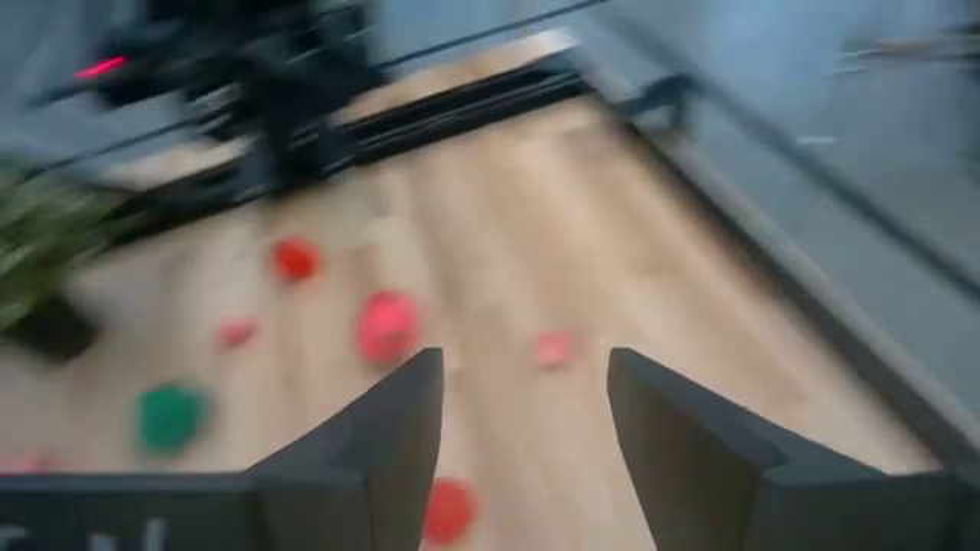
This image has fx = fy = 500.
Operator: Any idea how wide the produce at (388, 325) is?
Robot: The produce at (388, 325): about 2 in.
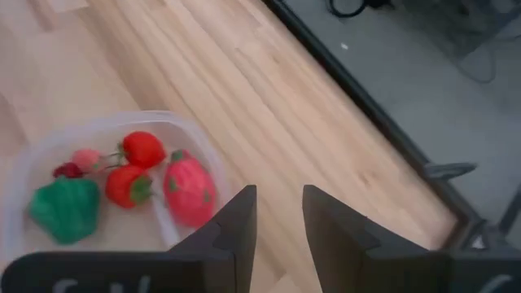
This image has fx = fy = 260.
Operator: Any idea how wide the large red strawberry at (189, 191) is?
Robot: The large red strawberry at (189, 191): about 2 in.
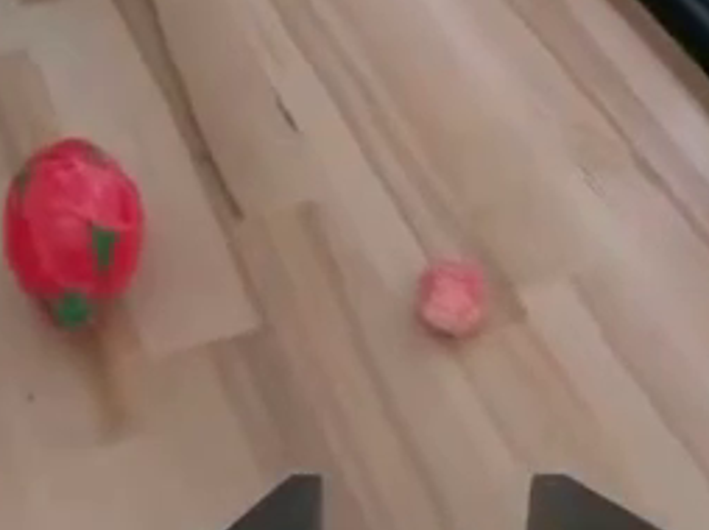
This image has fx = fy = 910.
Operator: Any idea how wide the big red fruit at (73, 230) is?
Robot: The big red fruit at (73, 230): about 2 in.
